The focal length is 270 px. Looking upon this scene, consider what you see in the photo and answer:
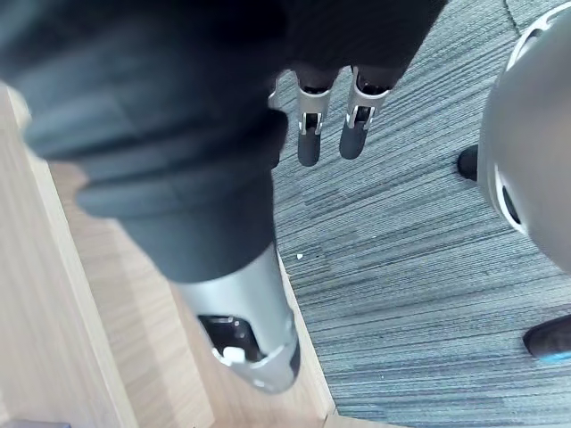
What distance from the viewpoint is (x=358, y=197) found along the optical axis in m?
0.591

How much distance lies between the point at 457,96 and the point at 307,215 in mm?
367

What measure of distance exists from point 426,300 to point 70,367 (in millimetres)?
603

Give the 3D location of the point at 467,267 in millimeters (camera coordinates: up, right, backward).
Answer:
(-83, 364, -513)

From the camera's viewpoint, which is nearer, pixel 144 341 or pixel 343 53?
pixel 343 53

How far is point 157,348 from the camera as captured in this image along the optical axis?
704 mm

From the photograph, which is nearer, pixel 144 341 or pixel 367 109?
pixel 367 109

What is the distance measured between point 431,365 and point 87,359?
24.27 inches

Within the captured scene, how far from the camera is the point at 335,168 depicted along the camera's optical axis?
60.4 centimetres

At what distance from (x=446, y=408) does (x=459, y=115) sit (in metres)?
0.592

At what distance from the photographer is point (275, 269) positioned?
0.065 metres

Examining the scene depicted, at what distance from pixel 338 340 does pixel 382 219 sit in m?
0.315

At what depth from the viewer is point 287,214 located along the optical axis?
2.222 feet

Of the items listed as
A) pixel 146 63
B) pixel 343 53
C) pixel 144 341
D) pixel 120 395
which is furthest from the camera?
pixel 144 341

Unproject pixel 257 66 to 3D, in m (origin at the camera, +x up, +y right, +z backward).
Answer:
(0.027, -0.003, -0.046)

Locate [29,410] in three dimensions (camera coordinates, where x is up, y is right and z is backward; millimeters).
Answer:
(-289, -381, -410)

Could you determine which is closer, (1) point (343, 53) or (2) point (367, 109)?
(1) point (343, 53)

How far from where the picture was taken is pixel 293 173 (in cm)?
65.3

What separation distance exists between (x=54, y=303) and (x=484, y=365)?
2.362 feet

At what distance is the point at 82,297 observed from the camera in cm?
30.7

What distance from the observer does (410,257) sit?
558mm

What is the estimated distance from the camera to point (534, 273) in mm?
467

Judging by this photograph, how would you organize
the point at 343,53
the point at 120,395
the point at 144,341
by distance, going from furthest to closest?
the point at 144,341
the point at 120,395
the point at 343,53
